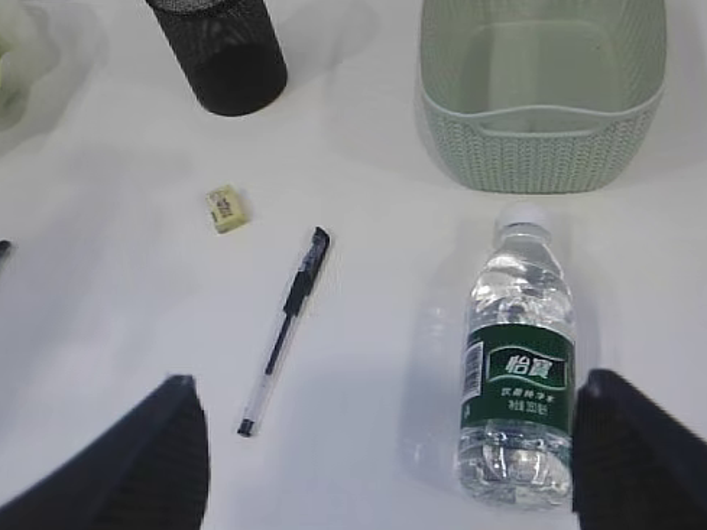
**Question:** Depth check: which is nearer the camera, point 327,481 or point 480,451? Reply in plain English.
**Answer:** Closer: point 480,451

**Question:** From this vantage point, how far off is point 473,513 in cm? Reply in plain English.
**Answer:** Close to 38.6 centimetres.

**Question:** From where this photo was taken, how far away is point 187,254 in cm? Reply in plain English.
**Answer:** Around 51.5 centimetres.

**Question:** Distance of point 456,358 from the lens in cm? Reply in plain English.
**Answer:** The depth is 43.4 centimetres.

**Question:** When you look at this photo, can you tell me which of the two, point 171,114 or point 203,259, is positioned farther away from the camera that took it? Reply in plain English.
**Answer:** Point 171,114 is further.

